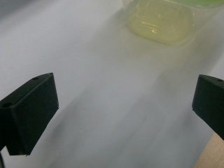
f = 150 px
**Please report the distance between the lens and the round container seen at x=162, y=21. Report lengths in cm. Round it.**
16 cm.

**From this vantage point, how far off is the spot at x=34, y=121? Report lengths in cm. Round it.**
7 cm.

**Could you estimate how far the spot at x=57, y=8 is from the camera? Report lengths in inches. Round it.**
6 in.

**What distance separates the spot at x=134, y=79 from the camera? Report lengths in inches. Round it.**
5 in.

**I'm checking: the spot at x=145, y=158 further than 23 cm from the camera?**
Nope.

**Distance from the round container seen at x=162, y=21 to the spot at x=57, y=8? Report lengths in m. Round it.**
0.11 m.

